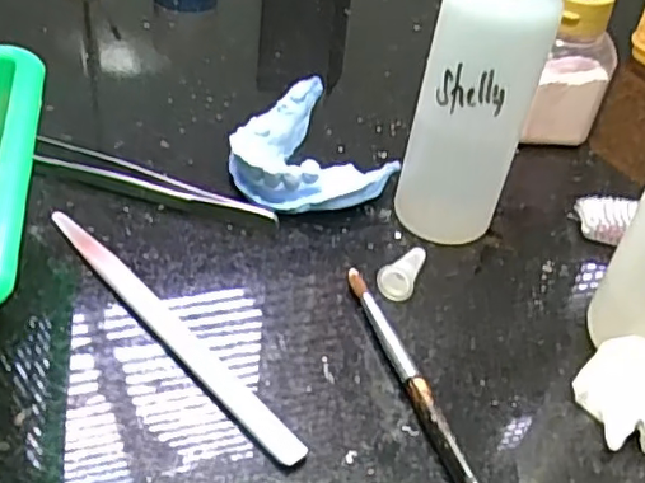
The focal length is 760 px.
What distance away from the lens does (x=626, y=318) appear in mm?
254

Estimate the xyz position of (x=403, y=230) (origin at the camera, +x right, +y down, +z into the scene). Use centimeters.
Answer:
(3.3, -0.4, 31.0)

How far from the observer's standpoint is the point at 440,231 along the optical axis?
30.3 cm

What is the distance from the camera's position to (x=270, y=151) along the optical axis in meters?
0.315

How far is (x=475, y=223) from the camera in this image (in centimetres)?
30.6

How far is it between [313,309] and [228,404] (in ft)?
0.172

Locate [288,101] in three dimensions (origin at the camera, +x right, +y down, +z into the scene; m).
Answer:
(-0.015, -0.063, 0.342)

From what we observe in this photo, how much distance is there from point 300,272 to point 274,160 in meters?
0.051

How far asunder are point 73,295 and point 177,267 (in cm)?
3.8

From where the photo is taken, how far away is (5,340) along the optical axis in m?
0.248

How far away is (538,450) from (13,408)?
162mm

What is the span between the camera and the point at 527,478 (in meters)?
0.231

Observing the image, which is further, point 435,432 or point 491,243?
point 491,243

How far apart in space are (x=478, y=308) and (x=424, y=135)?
67 millimetres

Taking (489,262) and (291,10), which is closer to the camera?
(489,262)

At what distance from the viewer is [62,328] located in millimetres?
254

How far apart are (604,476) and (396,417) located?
0.214 feet

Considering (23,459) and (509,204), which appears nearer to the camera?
(23,459)

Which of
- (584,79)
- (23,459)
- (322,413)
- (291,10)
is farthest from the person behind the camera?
(291,10)

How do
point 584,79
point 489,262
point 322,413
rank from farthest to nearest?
1. point 584,79
2. point 489,262
3. point 322,413

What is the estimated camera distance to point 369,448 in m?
0.233

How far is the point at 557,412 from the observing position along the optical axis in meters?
0.250

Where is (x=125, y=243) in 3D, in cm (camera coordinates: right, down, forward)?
(-7.5, 0.1, 28.7)
